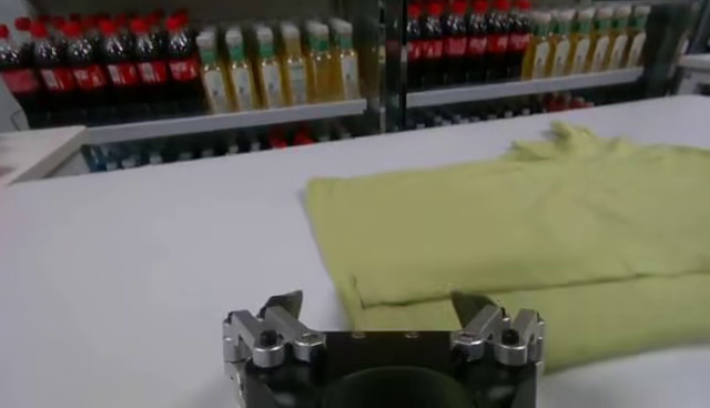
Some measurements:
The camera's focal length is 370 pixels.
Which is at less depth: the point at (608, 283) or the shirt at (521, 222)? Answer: point at (608, 283)
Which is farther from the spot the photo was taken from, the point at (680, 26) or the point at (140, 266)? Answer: point at (680, 26)
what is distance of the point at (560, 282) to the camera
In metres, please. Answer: 0.286
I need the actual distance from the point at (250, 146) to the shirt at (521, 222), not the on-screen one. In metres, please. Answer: 0.983
